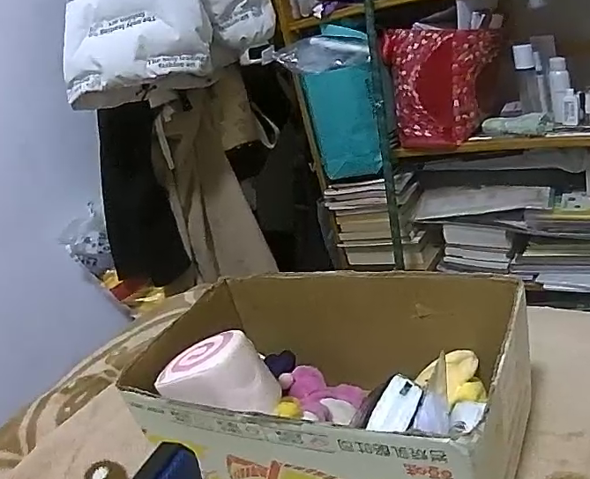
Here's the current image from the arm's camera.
- Can you tell how far the pink swirl roll cushion seen at [217, 380] is from the camera?
- 31.3 centimetres
- How far does the pink plush seen at [322, 389] lie from the point of view of this shot?
- 38.6 centimetres
- The yellow plush seen at [458, 368] or the surface at [552, 42], which one's closer?
- the yellow plush seen at [458, 368]
- What's the depth to the surface at [249, 303]?
- 44.5 centimetres
- Is the surface at [414, 110] nearer the camera than the surface at [291, 301], or is it the reverse?
- the surface at [291, 301]
